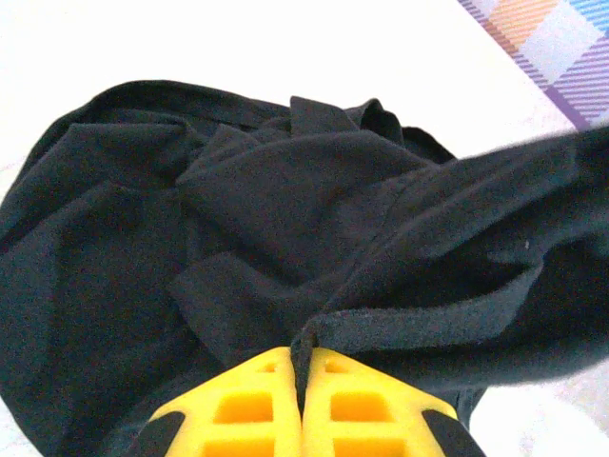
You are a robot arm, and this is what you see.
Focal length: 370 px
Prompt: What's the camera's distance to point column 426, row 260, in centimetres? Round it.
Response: About 11 centimetres.

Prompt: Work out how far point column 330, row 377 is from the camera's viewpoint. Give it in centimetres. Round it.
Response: About 7 centimetres.

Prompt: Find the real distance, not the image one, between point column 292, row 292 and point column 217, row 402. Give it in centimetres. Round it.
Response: About 13 centimetres.

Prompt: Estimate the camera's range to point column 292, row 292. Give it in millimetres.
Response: About 199 millimetres.

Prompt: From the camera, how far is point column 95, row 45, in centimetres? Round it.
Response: About 33 centimetres.

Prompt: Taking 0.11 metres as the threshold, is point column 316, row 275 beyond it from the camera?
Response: Yes.

